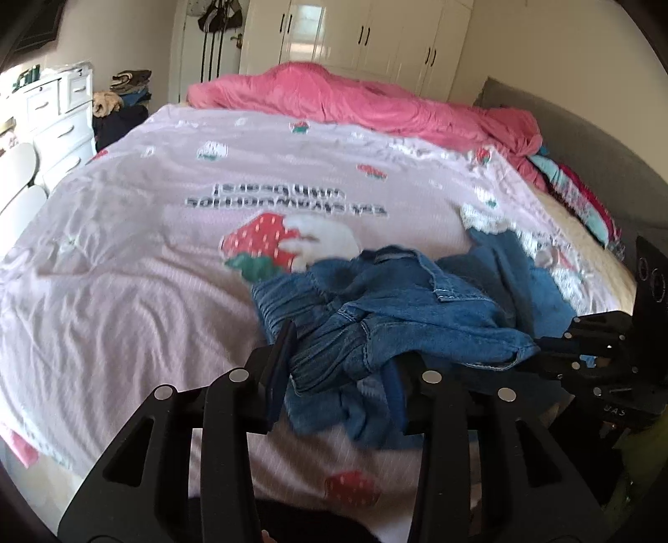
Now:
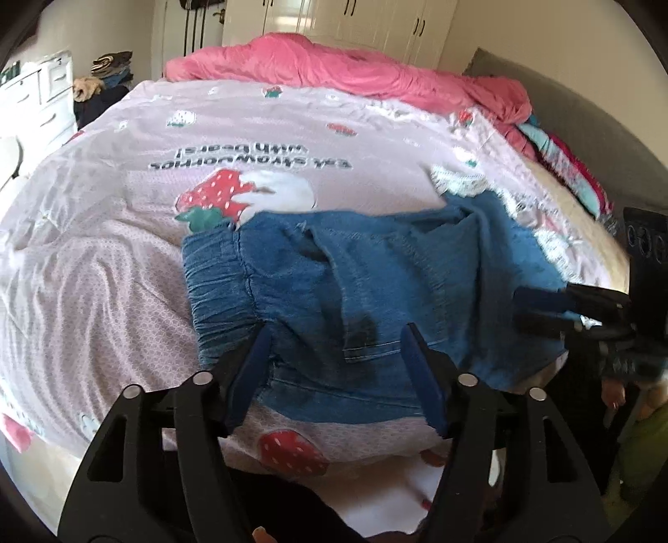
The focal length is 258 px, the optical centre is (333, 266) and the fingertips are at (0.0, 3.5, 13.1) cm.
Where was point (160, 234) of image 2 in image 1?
[212, 281]
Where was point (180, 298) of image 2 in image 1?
[243, 352]
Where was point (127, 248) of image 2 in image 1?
[176, 293]
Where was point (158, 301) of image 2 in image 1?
[219, 354]
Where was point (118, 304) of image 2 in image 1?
[171, 353]
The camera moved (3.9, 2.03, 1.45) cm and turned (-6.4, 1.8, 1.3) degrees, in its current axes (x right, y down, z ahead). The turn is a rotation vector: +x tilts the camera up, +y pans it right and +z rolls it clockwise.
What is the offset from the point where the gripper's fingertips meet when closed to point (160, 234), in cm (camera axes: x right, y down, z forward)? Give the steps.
Same point in image 1: (212, 281)
Lens distortion: too large to triangulate
Depth ≈ 18.4 cm
Right of the camera ≈ -14.8 cm
Down from the camera ≈ -2.7 cm
Offset = (right, down, depth) - fingertips = (-14.8, -2.7, 18.4) - (0.0, 3.5, 13.1) = (-14.8, -6.2, 5.3) cm
Between the fingers? no
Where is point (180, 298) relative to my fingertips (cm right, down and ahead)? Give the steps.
Same point in image 1: (243, 352)
Lens distortion: too large to triangulate
Depth ≈ 15.5 cm
Right of the camera ≈ -10.6 cm
Down from the camera ≈ 2.2 cm
Offset = (right, down, depth) - fingertips = (-10.6, 2.2, 15.5) - (0.0, 3.5, 13.1) = (-10.6, -1.3, 2.4) cm
Between the fingers? no
